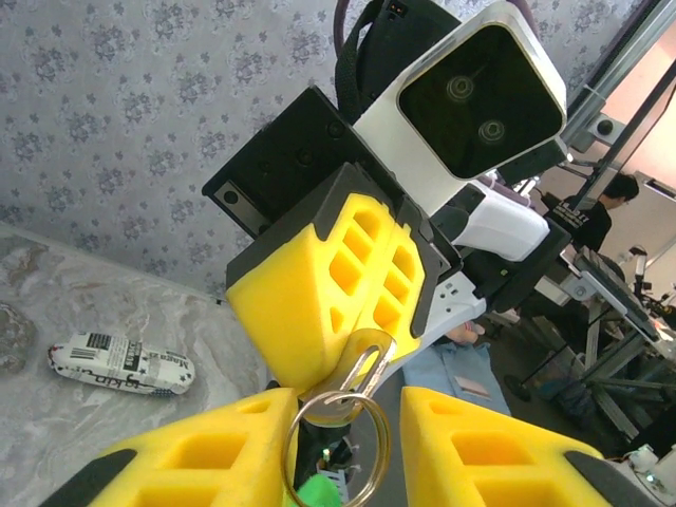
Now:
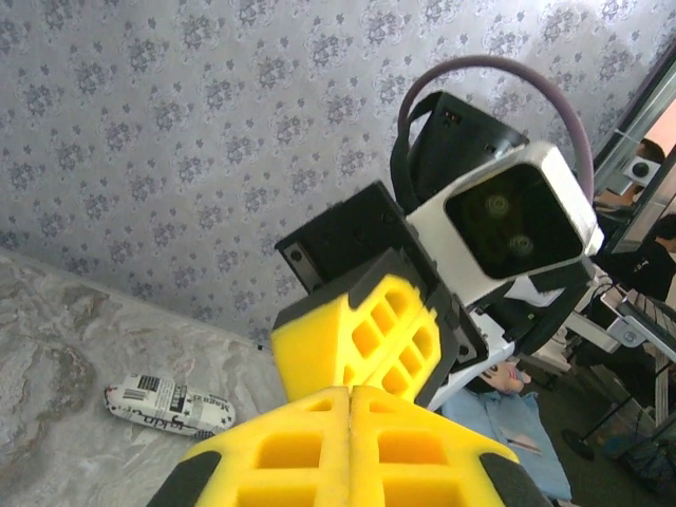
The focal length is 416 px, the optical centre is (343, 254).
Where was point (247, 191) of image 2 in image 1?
[203, 135]
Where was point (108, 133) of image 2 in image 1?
[36, 60]
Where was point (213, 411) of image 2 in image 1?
[171, 368]
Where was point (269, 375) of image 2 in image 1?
[229, 330]
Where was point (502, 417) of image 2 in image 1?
[457, 367]
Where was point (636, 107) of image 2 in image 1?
[606, 62]
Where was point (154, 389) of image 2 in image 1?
[105, 347]
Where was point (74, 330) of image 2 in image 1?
[9, 285]
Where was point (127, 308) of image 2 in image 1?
[70, 262]
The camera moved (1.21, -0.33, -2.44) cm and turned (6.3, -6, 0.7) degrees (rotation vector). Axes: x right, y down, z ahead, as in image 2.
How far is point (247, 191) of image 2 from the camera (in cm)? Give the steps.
Same point in image 1: (203, 135)
Lens distortion: small
Without the rotation = (203, 135) rotated by (-6.3, 6, -0.7) degrees = (252, 187)
Disparity in x = 252 - 247 = 5 px, too small to triangulate
Depth by eye ~ 69.5 cm
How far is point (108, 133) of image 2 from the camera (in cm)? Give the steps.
Same point in image 1: (36, 60)
Lens distortion: small
Without the rotation = (36, 60) rotated by (-6.3, 6, -0.7) degrees = (108, 127)
Disparity in y = 127 - 133 = -6 px, too small to triangulate
Depth by eye ~ 63.8 cm
